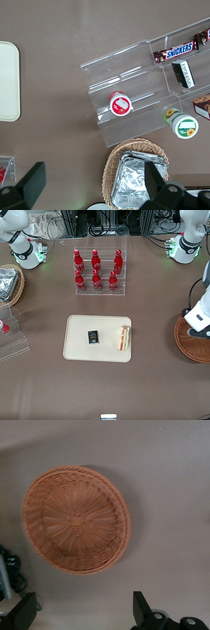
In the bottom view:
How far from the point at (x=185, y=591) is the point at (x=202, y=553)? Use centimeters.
Around 13.1 centimeters, point to point.

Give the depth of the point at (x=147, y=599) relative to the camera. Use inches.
About 21.0 inches from the camera.

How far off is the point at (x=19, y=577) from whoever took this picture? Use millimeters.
Estimated at 583 millimeters.

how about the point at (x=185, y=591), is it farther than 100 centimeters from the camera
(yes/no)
no

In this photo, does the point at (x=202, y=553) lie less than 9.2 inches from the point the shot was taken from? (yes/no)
no

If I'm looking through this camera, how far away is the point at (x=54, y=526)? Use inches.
I'd estimate 19.5 inches.

